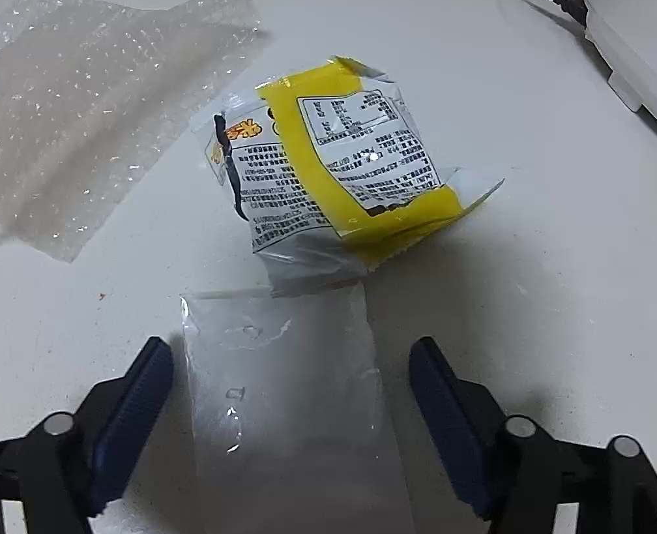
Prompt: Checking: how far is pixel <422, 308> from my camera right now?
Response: 5.4 in.

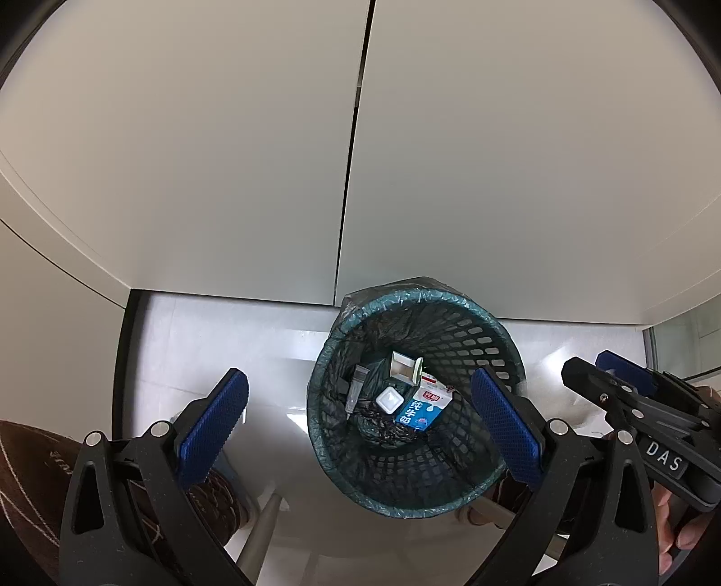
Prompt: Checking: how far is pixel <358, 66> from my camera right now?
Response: 4.1 in.

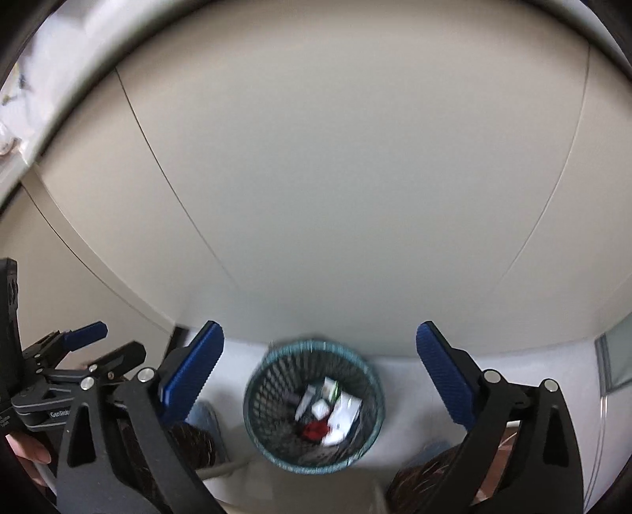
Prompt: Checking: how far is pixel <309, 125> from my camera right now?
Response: 6.3 in.

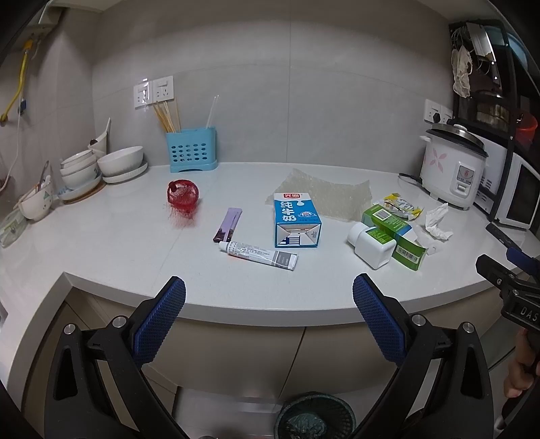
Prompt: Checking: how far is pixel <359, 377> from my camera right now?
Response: 18.3 in.

